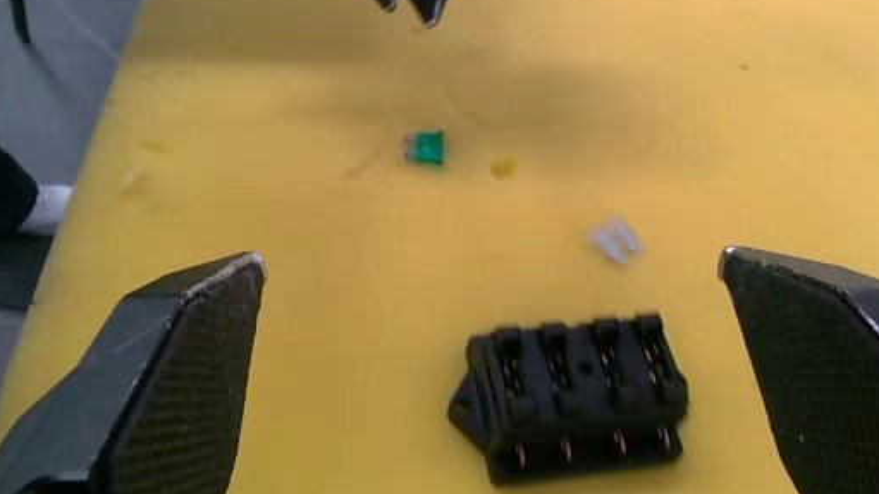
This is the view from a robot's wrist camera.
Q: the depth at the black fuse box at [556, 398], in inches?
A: 8 in.
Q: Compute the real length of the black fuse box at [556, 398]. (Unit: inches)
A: 3 in.
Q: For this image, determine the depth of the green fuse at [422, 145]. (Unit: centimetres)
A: 31 cm.
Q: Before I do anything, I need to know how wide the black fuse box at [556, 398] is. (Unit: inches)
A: 2 in.
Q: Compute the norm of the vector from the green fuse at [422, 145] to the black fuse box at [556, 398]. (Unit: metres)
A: 0.14 m.
